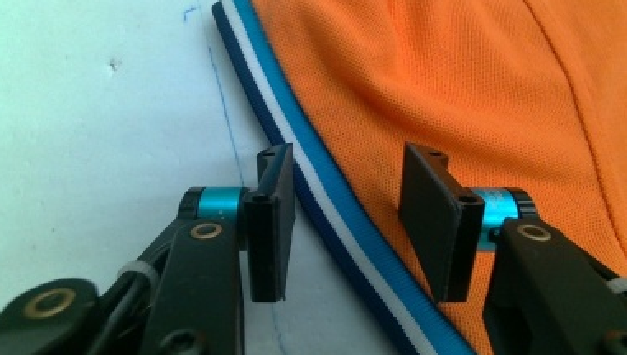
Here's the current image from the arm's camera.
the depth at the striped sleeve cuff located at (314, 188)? 113 millimeters
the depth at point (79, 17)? 125 millimeters
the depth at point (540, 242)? 66 millimeters
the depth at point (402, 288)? 106 millimeters
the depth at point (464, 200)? 73 millimeters
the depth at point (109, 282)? 96 millimeters
